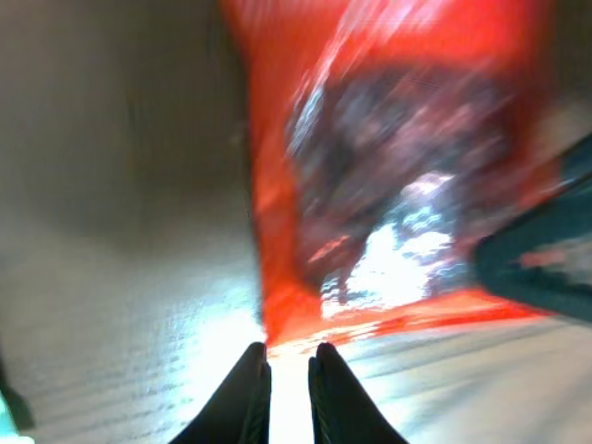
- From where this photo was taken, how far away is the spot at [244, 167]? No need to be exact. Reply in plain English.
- From the viewpoint of this photo, the spot at [244, 167] is 157 millimeters away.
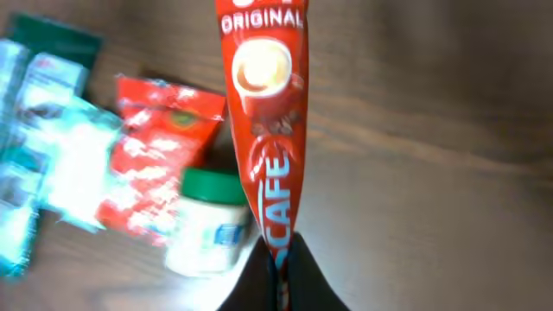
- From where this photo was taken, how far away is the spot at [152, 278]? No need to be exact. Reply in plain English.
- From the viewpoint of this photo, the spot at [152, 278] is 301 millimeters away.
